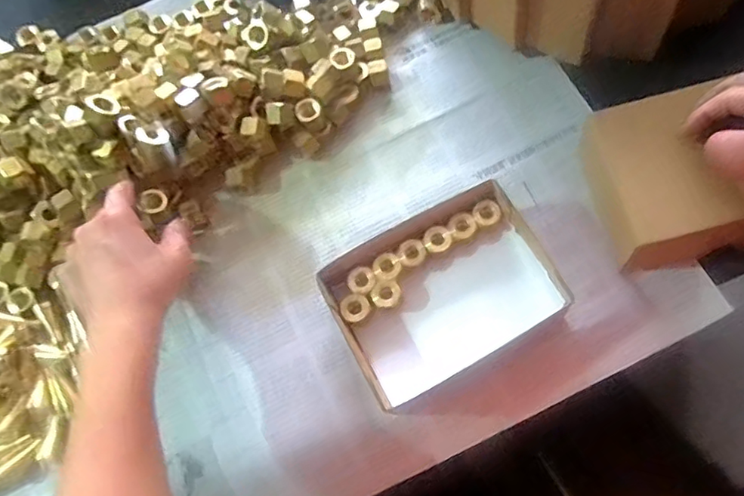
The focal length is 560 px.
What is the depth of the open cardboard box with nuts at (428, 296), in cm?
43.6
